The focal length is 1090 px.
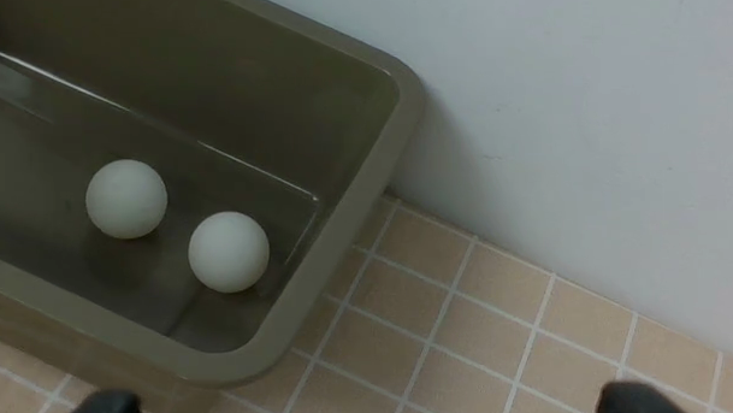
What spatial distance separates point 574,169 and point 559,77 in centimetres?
5.5

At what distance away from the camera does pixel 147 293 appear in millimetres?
545

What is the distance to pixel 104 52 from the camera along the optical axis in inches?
24.32

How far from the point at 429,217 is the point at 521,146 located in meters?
0.076

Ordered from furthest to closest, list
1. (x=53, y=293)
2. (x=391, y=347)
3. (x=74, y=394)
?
(x=391, y=347)
(x=74, y=394)
(x=53, y=293)

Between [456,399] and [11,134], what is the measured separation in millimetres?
282

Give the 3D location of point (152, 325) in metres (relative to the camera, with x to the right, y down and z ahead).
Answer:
(-0.105, 0.058, 0.532)

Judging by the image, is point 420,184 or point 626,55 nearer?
point 626,55

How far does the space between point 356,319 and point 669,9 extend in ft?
0.707

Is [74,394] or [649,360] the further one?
[649,360]

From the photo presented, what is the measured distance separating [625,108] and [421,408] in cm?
17.8

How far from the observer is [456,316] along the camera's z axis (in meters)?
0.579

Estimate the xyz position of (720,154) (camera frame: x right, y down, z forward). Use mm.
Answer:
(171, -25, 534)

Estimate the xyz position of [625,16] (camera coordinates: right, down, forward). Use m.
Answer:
(0.120, -0.088, 0.509)

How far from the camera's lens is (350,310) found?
566 mm

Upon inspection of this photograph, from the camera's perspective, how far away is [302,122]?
59.7 centimetres

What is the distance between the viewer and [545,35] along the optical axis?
1.748ft

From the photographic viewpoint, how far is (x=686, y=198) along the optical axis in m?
0.557

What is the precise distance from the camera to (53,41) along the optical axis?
62.6cm

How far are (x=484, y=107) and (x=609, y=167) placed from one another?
0.234ft

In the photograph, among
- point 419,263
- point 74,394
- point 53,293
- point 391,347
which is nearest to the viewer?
point 53,293

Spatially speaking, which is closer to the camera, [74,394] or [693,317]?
[74,394]

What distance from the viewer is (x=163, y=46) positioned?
601mm
